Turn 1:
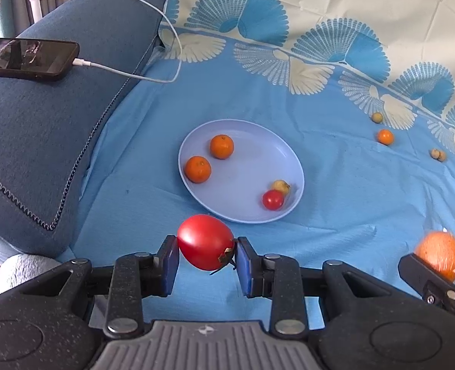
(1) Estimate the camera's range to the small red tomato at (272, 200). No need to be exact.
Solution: Approximately 397mm.
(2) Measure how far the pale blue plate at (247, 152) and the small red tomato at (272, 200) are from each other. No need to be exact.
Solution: Approximately 103mm.
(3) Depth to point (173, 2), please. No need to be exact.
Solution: Approximately 568mm.
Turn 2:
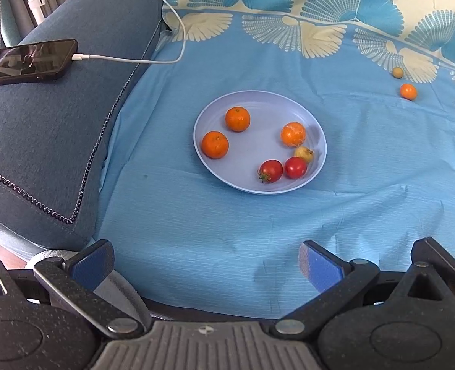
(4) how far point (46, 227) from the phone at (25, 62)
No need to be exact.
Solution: Approximately 212mm.
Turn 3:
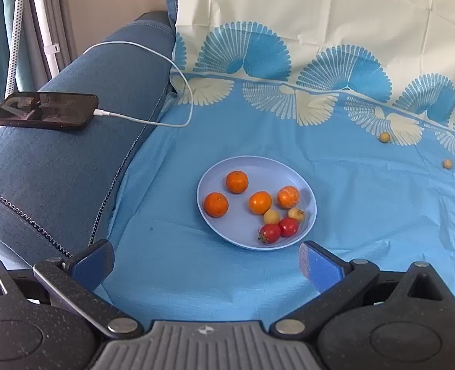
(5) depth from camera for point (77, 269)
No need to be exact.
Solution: Approximately 95mm.
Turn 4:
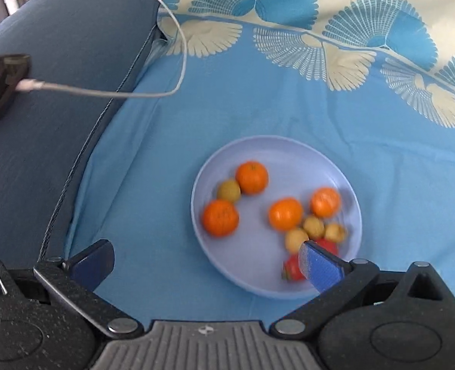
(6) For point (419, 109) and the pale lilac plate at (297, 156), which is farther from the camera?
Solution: Point (419, 109).
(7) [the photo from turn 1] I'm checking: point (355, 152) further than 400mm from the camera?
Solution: Yes.
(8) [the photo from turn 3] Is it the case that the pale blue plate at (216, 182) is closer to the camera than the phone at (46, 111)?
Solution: No.
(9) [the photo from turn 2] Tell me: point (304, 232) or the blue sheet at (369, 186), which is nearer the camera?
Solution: Point (304, 232).
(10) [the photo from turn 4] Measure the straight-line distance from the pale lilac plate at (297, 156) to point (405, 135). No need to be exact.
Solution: Approximately 239mm.
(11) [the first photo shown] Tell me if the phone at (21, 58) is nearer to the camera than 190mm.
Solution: No.
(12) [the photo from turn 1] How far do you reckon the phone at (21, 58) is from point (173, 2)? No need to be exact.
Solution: Approximately 437mm.
